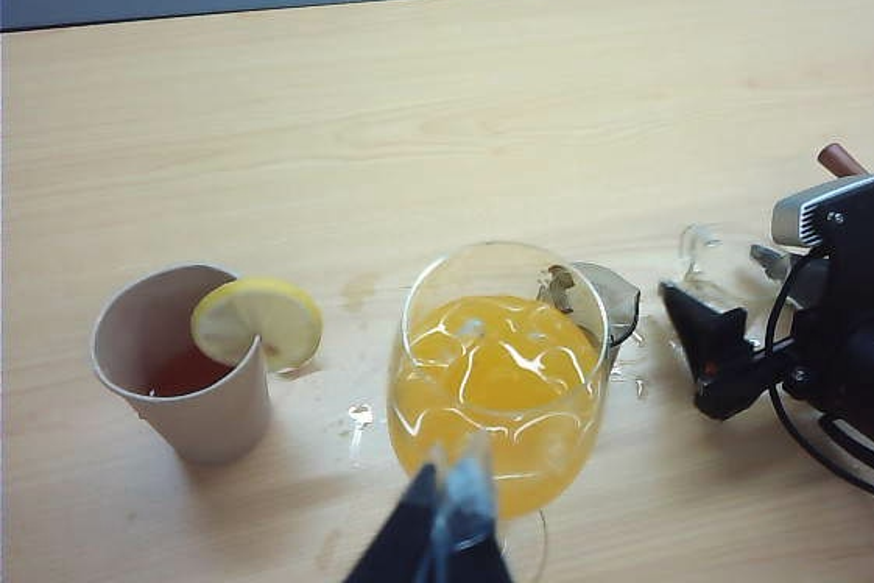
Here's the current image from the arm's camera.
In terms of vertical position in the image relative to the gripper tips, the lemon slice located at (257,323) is further up.
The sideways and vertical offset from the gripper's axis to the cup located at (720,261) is 15.5 centimetres to the right and 19.7 centimetres down.
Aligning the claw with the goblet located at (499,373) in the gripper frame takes 0.4 centimetres to the right and 8.6 centimetres down.
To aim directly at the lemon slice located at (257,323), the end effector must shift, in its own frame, down.
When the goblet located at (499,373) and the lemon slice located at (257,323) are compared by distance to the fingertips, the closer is the goblet.
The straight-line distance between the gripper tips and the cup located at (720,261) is 44.0 centimetres.
